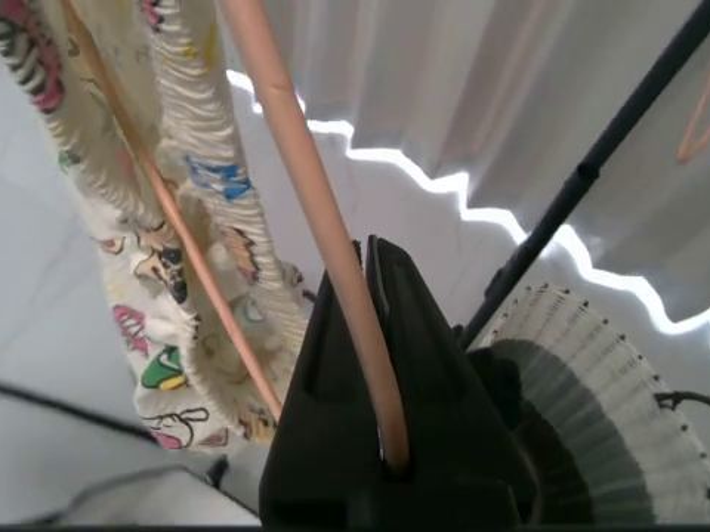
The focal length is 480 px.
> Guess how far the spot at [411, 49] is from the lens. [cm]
94.9 centimetres
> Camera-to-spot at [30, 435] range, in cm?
94.9 centimetres
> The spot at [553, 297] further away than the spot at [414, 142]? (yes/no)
no
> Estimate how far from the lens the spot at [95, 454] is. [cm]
95.3 centimetres
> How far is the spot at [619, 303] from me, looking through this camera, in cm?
110.1 centimetres
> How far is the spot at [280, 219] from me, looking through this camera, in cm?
132.4 centimetres
